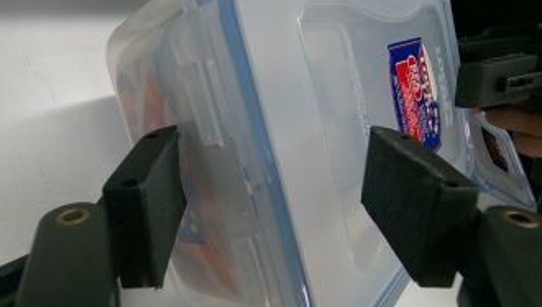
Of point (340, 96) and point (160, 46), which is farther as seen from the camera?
point (340, 96)

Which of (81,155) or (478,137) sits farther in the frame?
(478,137)

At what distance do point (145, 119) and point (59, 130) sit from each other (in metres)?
0.04

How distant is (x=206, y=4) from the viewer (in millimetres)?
83

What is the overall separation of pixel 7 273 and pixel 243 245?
0.05 meters

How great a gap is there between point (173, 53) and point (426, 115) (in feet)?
0.45

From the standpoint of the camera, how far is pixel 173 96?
0.10 metres

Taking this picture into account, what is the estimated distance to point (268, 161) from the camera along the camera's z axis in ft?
0.29

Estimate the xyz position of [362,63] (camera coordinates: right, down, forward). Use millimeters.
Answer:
(35, -35, 139)

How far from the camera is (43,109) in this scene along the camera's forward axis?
131 mm

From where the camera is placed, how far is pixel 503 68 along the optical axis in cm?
19.0

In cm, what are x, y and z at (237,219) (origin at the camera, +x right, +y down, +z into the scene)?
(-0.9, 1.8, 9.6)

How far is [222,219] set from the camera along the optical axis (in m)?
0.10

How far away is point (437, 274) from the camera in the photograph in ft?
0.27

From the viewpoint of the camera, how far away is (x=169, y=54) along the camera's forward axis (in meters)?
0.10

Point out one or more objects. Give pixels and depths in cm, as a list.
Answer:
- container (330, 89): 11.9 cm

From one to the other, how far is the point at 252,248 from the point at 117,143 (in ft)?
0.27
